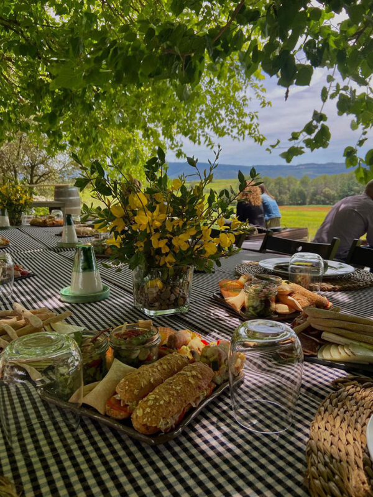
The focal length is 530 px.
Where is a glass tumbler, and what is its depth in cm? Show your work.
Pixel: (265, 375)
Edges: (265, 432), (266, 320)
Span in pixels = sqrt((266 - 265)**2 + (432 - 320)**2) = 112 px
Real span ~ 12.0 cm
Depth = focal length * real span / span in pixels = 530 * 12.0 / 112 = 56.8 cm
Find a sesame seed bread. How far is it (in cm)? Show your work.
Pixel: (171, 399)
Edges: (135, 428), (209, 367)
Span in pixels = sqrt((209 - 135)**2 + (428 - 367)**2) = 96 px
Real span ~ 9.5 cm
Depth = focal length * real span / span in pixels = 530 * 9.5 / 96 = 52.4 cm
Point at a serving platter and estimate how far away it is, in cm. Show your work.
Pixel: (128, 425)
Edges: (46, 401), (242, 378)
Span in pixels = sqrt((242 - 46)**2 + (401 - 378)**2) = 197 px
Real span ~ 19.4 cm
Depth = focal length * real span / span in pixels = 530 * 19.4 / 197 = 52.2 cm
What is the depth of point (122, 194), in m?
0.787
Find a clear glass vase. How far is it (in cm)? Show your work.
Pixel: (162, 289)
Edges: (133, 294), (191, 285)
Span in pixels = sqrt((191 - 133)**2 + (294 - 285)**2) = 59 px
Real span ~ 9.5 cm
Depth = focal length * real span / span in pixels = 530 * 9.5 / 59 = 85.3 cm
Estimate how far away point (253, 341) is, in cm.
55.8
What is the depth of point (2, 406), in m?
0.537
